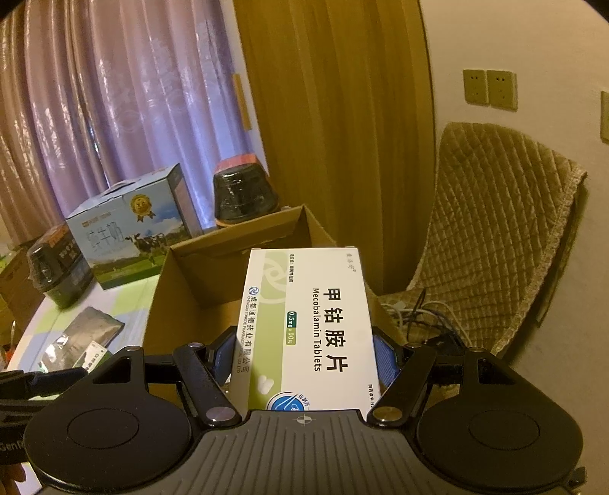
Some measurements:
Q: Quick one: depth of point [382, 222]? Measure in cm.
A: 84.4 cm
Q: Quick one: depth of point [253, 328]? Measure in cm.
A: 13.1 cm
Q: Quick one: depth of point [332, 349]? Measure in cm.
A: 12.2 cm
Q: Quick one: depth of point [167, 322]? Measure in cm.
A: 30.3 cm
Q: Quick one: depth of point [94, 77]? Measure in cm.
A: 95.1 cm
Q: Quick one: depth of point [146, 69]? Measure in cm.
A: 103.4 cm
